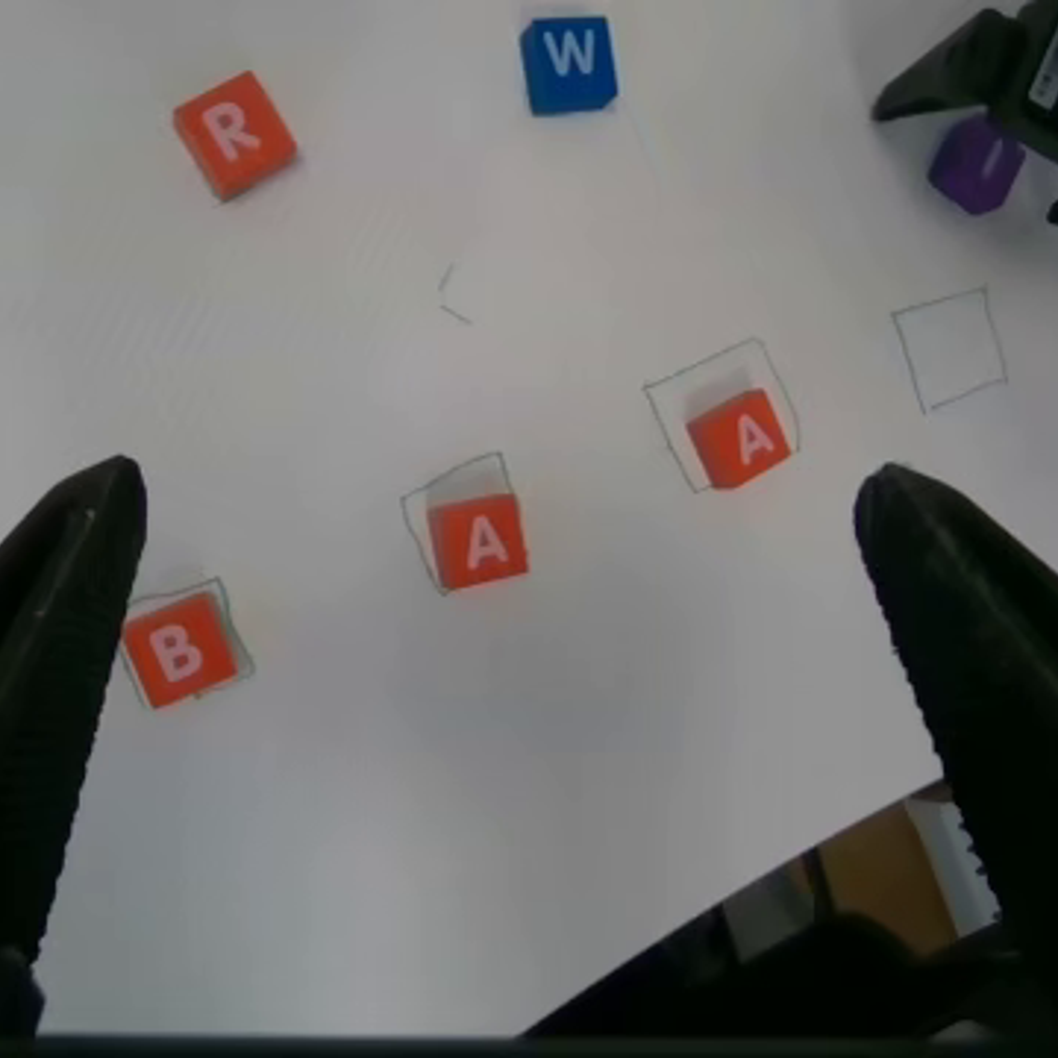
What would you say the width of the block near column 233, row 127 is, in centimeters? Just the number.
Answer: 3
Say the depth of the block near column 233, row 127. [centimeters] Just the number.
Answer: 31
